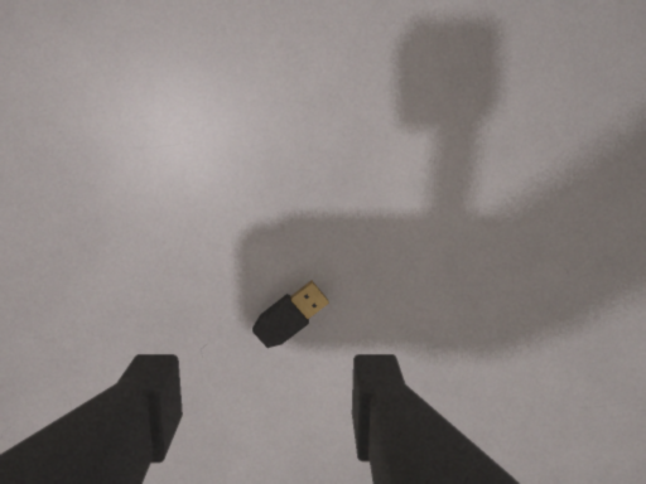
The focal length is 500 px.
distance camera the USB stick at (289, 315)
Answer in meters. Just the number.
0.212
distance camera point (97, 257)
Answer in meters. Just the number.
0.208
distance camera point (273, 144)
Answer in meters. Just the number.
0.202
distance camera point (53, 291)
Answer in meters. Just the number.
0.210
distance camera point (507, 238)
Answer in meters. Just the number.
0.220
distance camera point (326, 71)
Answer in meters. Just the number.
0.197
